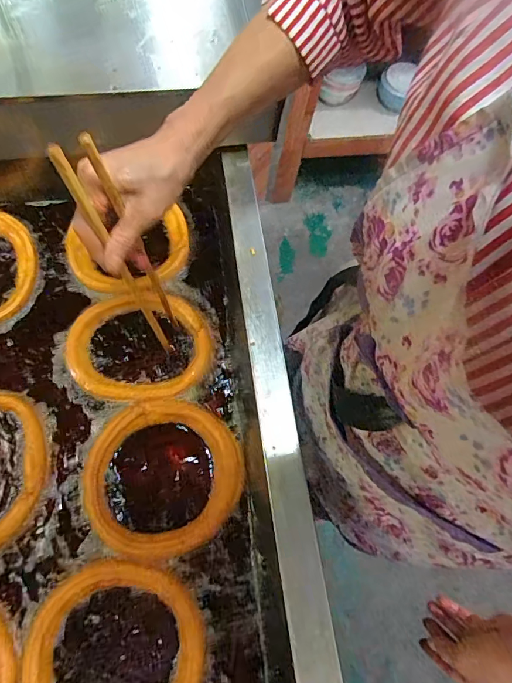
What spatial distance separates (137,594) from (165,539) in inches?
2.49

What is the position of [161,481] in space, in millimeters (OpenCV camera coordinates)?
(-124, 177, 535)

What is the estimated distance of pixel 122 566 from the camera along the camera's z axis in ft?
1.610

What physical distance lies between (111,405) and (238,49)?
0.438 metres

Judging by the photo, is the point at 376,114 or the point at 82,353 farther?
the point at 376,114

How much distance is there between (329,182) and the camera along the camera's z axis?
1.662 metres

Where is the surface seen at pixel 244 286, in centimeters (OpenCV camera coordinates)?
(-1.7, -7.3, 52.7)

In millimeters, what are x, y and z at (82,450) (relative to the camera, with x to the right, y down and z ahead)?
(-230, 141, 535)

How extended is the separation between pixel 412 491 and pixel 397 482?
1.4 cm

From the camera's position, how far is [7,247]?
63.2 cm

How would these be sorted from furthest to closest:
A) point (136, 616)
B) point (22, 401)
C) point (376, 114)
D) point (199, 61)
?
point (199, 61), point (376, 114), point (22, 401), point (136, 616)

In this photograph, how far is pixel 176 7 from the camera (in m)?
1.220

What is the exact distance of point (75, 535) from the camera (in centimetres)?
50.7

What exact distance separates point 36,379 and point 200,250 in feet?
1.011

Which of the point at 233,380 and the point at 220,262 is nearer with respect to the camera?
the point at 233,380

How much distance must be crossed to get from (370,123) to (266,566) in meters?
1.267

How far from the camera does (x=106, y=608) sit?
1.584ft

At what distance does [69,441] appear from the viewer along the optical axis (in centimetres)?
53.9

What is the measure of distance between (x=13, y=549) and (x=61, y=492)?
0.254 ft

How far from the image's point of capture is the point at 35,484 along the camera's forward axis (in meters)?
0.514

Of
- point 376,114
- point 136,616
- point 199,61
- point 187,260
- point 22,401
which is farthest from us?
point 199,61

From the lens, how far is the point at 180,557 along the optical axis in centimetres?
50.8

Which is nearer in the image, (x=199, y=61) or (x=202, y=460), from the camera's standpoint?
(x=202, y=460)
